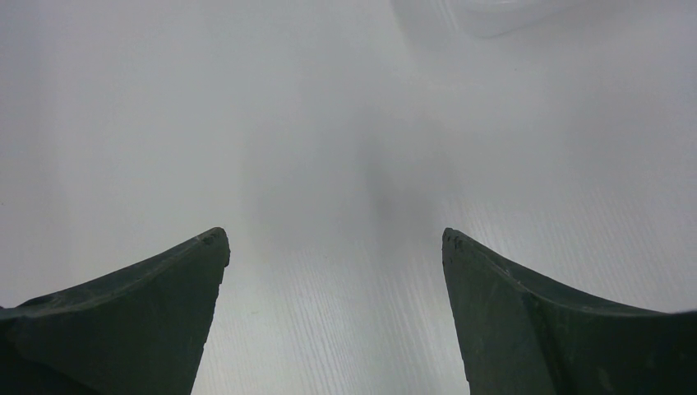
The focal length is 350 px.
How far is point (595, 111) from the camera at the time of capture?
0.241m

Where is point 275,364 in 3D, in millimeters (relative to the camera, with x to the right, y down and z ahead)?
(-54, 132, 275)

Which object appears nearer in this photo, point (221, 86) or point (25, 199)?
point (221, 86)

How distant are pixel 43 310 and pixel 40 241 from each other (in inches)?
14.45

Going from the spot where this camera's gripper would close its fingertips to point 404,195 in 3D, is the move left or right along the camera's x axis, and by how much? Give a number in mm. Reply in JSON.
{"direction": "right", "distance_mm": 51}

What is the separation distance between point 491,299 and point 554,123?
202 millimetres

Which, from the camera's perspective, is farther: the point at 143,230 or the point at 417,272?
the point at 143,230

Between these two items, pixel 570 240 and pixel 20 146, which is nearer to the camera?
pixel 570 240

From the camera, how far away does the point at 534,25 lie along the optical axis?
0.256 meters

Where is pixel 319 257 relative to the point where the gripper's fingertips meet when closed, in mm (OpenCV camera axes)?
(-14, 30, 127)

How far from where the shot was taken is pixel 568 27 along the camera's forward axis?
25.1 centimetres

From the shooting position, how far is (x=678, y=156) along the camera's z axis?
0.227 m

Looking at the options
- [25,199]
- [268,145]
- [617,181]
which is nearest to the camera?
[617,181]

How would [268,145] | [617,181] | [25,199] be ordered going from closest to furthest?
[617,181] < [268,145] < [25,199]

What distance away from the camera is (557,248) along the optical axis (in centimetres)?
23.8

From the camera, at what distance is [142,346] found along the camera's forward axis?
3.50 inches

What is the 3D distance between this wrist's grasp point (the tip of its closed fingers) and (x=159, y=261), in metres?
0.067

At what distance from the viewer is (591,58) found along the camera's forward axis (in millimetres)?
245

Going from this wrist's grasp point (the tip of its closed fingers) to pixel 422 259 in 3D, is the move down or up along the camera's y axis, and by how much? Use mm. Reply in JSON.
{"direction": "down", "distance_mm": 29}

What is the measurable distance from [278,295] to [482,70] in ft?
0.766

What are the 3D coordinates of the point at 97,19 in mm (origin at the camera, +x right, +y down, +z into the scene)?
(-251, -179, 354)

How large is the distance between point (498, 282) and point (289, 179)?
218 millimetres

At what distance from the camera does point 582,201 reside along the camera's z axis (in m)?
0.237

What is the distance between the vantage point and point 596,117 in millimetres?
241

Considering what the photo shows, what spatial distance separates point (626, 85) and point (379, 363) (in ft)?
0.852

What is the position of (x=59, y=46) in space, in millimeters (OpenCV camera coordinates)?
(-296, -154, 362)

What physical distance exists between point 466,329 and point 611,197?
0.615ft
